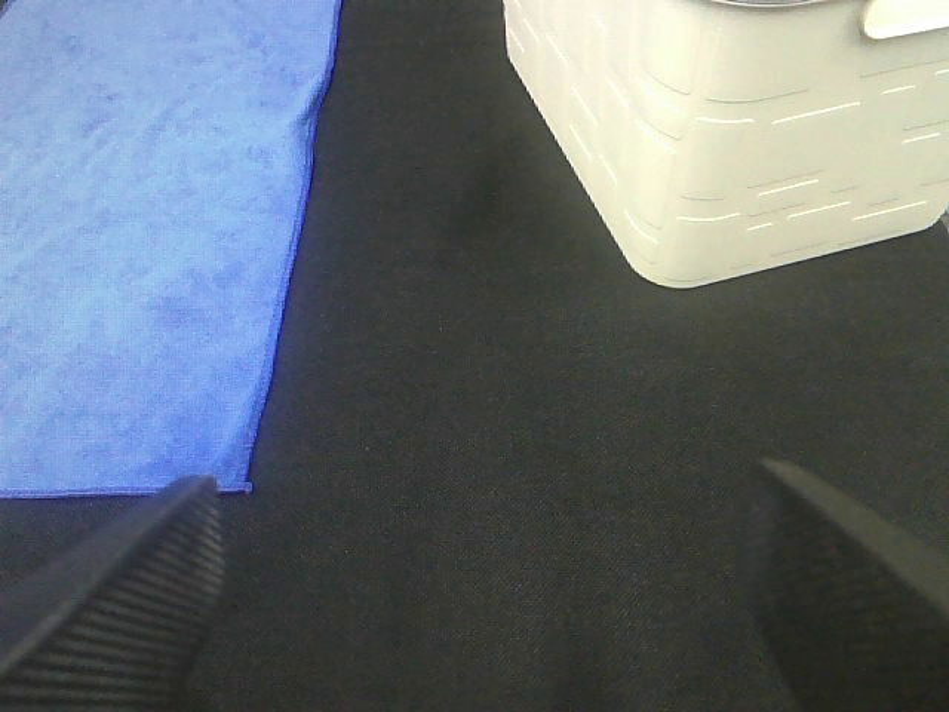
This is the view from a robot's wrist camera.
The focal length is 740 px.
1. Are the gripper fingertips closer than 10 centimeters to the cream-white slotted plastic bin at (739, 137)?
No.
